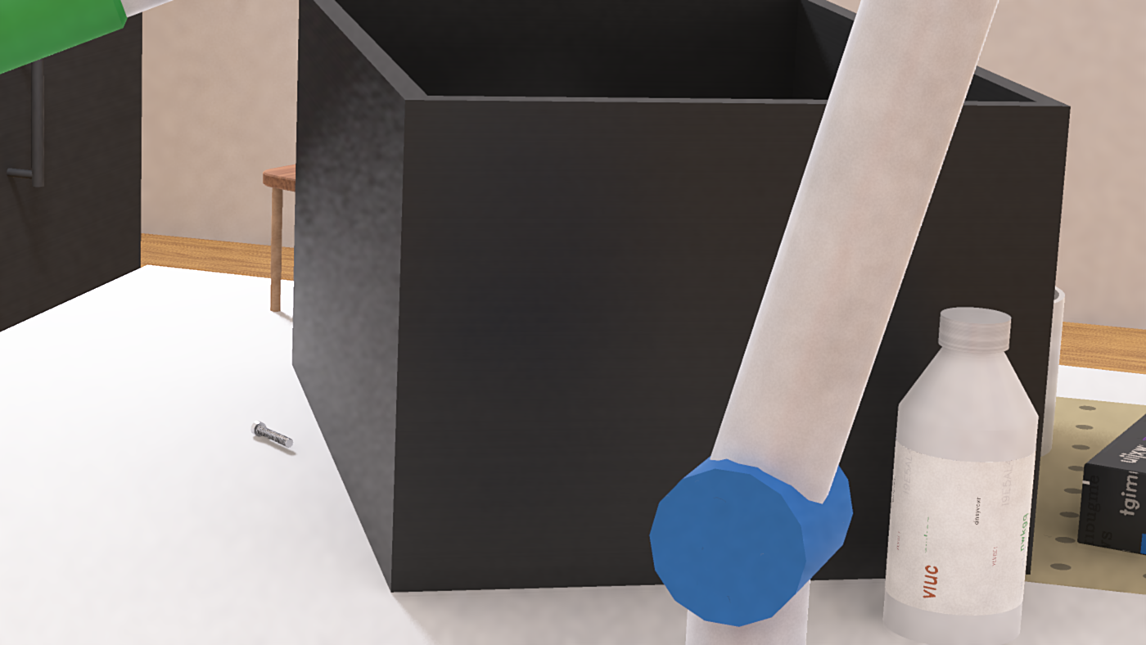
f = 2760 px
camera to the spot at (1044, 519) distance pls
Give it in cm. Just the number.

137

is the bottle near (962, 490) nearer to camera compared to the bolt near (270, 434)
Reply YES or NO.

YES.

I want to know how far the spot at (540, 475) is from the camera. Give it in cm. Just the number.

122

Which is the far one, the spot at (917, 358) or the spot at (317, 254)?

spot at (317, 254)

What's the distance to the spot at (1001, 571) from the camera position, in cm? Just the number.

118

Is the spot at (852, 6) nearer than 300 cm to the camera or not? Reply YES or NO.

NO.

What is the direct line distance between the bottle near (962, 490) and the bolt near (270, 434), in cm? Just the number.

42

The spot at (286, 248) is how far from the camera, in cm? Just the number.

494

